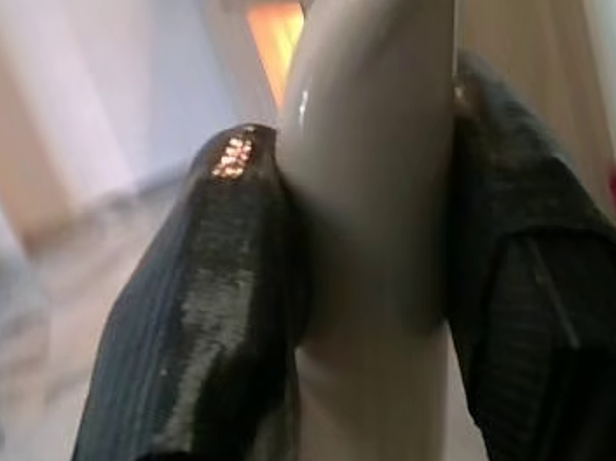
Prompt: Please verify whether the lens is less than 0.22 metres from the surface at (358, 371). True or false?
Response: true

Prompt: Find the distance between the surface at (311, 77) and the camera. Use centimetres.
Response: 6.9 centimetres

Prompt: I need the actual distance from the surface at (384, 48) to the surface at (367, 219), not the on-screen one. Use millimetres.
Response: 19 millimetres

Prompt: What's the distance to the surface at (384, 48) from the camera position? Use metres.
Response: 0.066 metres

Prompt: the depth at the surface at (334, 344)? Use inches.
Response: 3.5 inches

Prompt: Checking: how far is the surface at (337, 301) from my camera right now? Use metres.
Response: 0.084 metres

